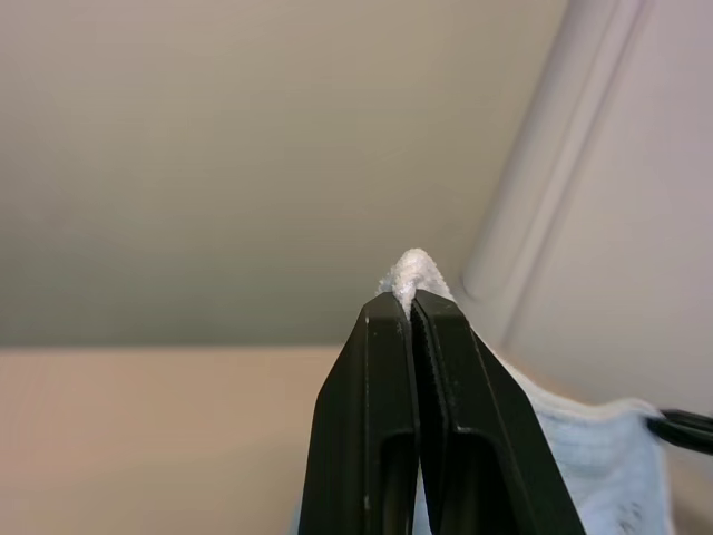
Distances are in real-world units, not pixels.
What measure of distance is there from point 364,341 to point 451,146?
800mm

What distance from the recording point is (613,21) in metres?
0.771

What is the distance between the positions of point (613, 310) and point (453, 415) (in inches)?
34.99

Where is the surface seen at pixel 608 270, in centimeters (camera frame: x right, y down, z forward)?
(47.3, 0.2, 81.7)

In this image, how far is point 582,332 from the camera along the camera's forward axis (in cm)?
84.6

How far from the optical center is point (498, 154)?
882 millimetres

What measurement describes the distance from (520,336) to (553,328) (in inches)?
2.67

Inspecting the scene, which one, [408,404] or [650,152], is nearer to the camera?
[408,404]

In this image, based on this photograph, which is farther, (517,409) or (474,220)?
(474,220)

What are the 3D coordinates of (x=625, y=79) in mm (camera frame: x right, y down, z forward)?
(484, -342, 781)

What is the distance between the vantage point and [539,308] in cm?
89.1

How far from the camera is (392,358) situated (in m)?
0.069

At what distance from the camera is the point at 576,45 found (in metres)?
0.806

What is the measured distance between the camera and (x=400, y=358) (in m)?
0.069

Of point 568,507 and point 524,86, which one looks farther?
point 524,86

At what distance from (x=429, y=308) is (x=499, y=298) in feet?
2.984

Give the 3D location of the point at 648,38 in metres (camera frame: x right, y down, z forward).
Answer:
(0.513, -0.406, 0.760)

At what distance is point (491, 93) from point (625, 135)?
0.829ft

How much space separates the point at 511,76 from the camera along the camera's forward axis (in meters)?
0.824

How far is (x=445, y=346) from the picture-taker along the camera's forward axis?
71 millimetres

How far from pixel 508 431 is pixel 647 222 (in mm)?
887
